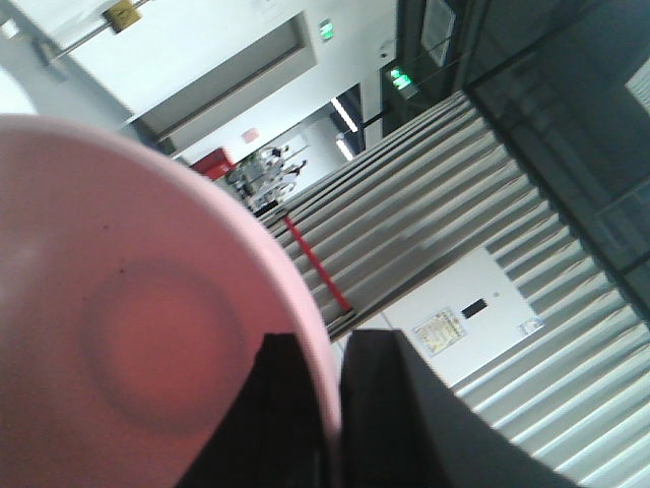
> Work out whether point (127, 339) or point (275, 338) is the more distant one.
point (127, 339)
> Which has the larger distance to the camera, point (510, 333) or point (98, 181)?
point (510, 333)
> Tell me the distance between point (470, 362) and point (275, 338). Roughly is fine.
~364 cm
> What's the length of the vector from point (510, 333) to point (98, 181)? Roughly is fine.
~373 cm
